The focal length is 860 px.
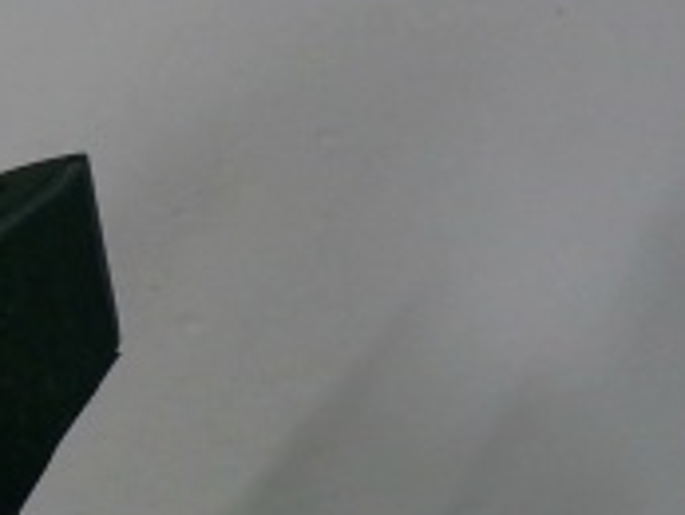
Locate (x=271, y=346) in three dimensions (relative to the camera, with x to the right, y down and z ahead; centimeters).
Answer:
(-1.1, 1.5, 14.5)

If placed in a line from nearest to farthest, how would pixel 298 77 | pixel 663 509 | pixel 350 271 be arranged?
pixel 663 509 → pixel 350 271 → pixel 298 77

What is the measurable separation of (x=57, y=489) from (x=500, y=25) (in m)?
0.115

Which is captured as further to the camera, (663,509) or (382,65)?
(382,65)

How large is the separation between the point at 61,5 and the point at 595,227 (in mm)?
122

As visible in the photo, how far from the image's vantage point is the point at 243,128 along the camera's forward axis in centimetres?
16.6

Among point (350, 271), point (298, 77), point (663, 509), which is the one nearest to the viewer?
point (663, 509)

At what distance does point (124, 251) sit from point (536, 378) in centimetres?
7.5

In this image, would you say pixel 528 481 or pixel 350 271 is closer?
pixel 528 481

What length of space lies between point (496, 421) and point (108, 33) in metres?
0.113

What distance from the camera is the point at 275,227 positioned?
0.509 ft

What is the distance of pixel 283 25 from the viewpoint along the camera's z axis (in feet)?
0.580

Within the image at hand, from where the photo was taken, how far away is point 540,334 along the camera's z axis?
0.138 metres

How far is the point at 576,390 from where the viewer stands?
133 millimetres

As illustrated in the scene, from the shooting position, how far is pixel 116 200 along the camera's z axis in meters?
0.163

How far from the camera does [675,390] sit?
13.1 centimetres

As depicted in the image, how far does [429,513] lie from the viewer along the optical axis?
0.422 feet

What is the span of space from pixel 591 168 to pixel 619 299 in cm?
2.6

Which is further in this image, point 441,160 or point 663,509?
point 441,160

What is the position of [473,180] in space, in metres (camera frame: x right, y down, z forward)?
(0.024, -0.014, 0.153)

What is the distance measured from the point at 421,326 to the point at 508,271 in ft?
0.058

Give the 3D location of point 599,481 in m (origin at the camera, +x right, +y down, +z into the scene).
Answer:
(0.039, 0.033, 0.126)

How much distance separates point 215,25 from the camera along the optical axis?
0.179 metres
